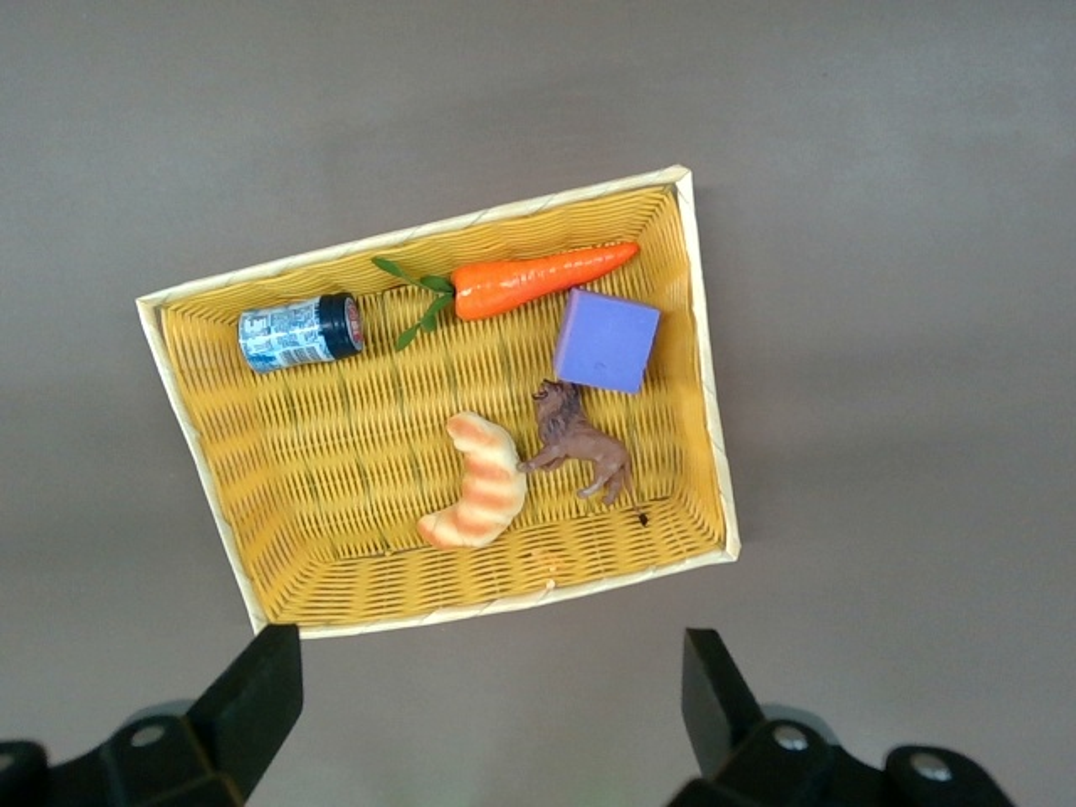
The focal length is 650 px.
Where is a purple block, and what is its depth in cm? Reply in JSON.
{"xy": [607, 332], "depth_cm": 45.6}
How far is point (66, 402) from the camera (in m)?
0.531
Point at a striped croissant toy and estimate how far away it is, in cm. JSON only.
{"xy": [495, 488], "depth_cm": 51.2}
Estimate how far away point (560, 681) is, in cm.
59.2
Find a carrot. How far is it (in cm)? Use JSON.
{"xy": [495, 286], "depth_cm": 47.4}
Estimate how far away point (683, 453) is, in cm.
52.1
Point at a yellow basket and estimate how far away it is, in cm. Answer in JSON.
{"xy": [323, 461], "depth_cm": 54.1}
